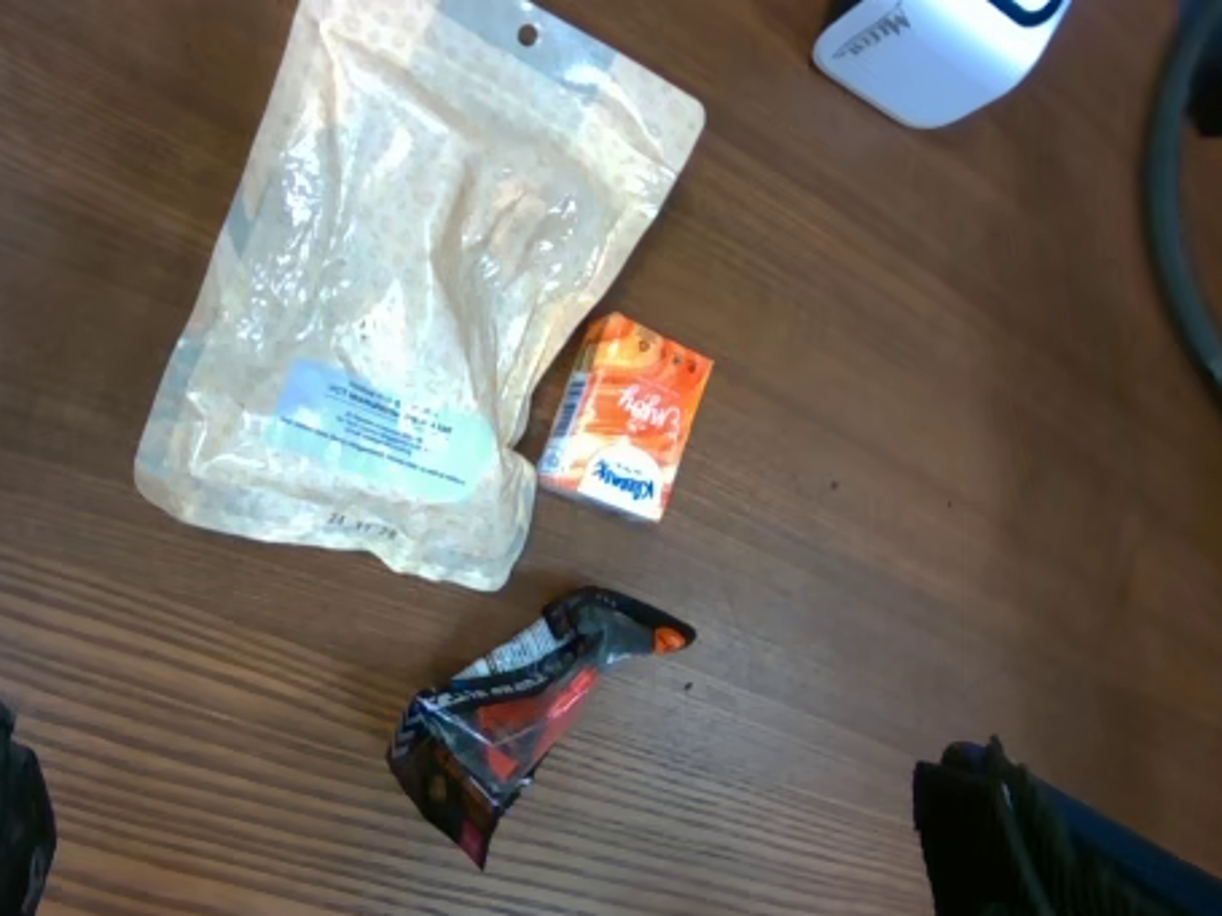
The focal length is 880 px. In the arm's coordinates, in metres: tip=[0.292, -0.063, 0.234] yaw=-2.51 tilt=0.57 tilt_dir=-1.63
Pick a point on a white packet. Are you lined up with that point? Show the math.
White packet: pixel (471, 151)
Where the gripper would land: (242, 556)
Error right in the image ≈ 0.080 m
Error up in the image ≈ 0.151 m
Image right, in the arm's axes = (cos(yaw), sin(yaw)) = (cos(-2.51), sin(-2.51)) = (-0.807, -0.590)
Image up, in the arm's axes = (-sin(yaw), cos(yaw)) = (0.590, -0.807)
Move = error right * image right + error up * image up = 0.080 * (-0.807, -0.590) + 0.151 * (0.590, -0.807) = (0.025, -0.169) m
Target = tip + move = (0.292, -0.063) + (0.025, -0.169) = (0.317, -0.232) m
Distance to move = sqrt(0.025^2 + (-0.169)^2) = 0.171 m
Lined up (within 0.02 m)? 0.171 >= 0.02, so no
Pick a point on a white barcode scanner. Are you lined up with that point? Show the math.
White barcode scanner: pixel (930, 55)
Where the gripper would land: (242, 556)
Error right in the image ≈ 0.293 m
Error up in the image ≈ 0.219 m
Image right, in the arm's axes = (cos(yaw), sin(yaw)) = (cos(-2.51), sin(-2.51)) = (-0.807, -0.590)
Image up, in the arm's axes = (-sin(yaw), cos(yaw)) = (0.590, -0.807)
Move = error right * image right + error up * image up = 0.293 * (-0.807, -0.590) + 0.219 * (0.590, -0.807) = (-0.107, -0.350) m
Target = tip + move = (0.292, -0.063) + (-0.107, -0.350) = (0.185, -0.413) m
Distance to move = sqrt((-0.107)^2 + (-0.350)^2) = 0.366 m
Lined up (within 0.02 m)? 0.366 >= 0.02, so no
